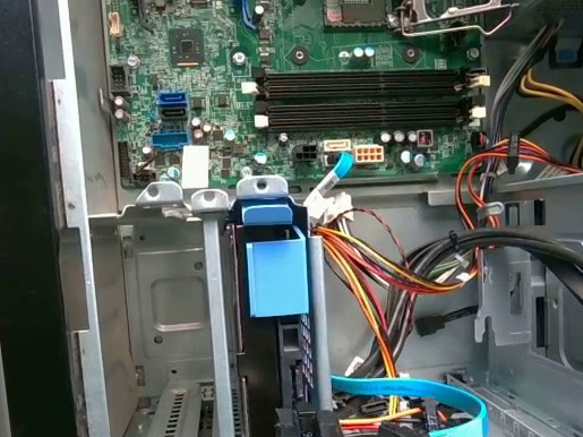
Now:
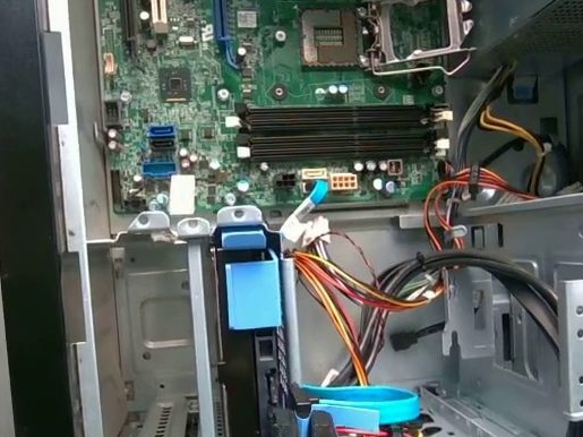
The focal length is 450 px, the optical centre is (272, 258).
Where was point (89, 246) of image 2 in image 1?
[92, 221]
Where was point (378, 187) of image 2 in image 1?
[406, 160]
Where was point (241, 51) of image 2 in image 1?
[259, 10]
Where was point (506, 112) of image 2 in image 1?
[548, 78]
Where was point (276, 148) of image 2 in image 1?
[296, 118]
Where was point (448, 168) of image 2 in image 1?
[484, 139]
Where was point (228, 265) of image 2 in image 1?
[249, 244]
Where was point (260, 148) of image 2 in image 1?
[279, 118]
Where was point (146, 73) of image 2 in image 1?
[155, 34]
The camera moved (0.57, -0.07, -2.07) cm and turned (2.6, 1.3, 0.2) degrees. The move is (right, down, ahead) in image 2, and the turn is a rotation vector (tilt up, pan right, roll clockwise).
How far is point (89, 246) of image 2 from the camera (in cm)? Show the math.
Same point in image 1: (92, 221)
Lens distortion: small
Without the rotation = (92, 221) rotated by (-2.6, -1.3, -0.2) degrees = (80, 242)
Parallax in x = 80 − 89 = -9 px, too small to triangulate
Depth by eye ≈ 16.4 cm
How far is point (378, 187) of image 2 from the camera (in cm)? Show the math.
Same point in image 1: (406, 160)
Lens distortion: small
Without the rotation = (406, 160) rotated by (-2.6, -1.3, -0.2) degrees = (394, 181)
Parallax in x = 394 − 378 = 16 px
Pixels from centre = 394 − 272 = 122 px
Depth = (focal length × move right − pixels from centre × move ahead) ÷ parallax = (450 × 0.57 − 122 × (-2.07)) ÷ 16 = (256.5 − (-252.54)) ÷ 16 = 509.04 ÷ 16 = 31.8 cm
